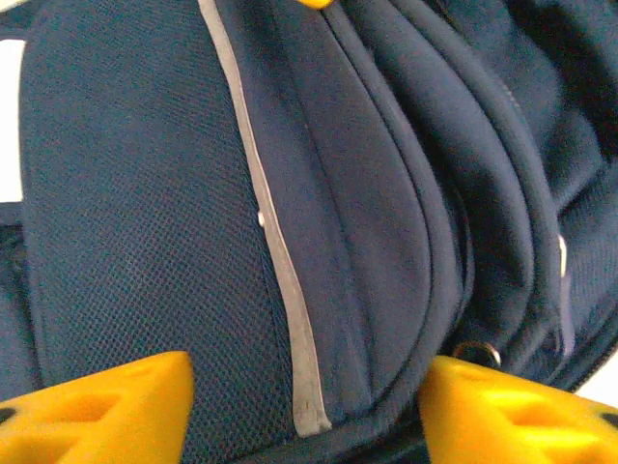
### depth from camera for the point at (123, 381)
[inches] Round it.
around 3 in

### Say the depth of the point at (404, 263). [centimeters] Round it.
around 8 cm

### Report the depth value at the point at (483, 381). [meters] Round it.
around 0.07 m

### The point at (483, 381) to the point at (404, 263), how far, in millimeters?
around 28 mm

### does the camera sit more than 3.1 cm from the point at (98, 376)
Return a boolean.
true

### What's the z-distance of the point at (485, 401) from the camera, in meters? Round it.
around 0.07 m

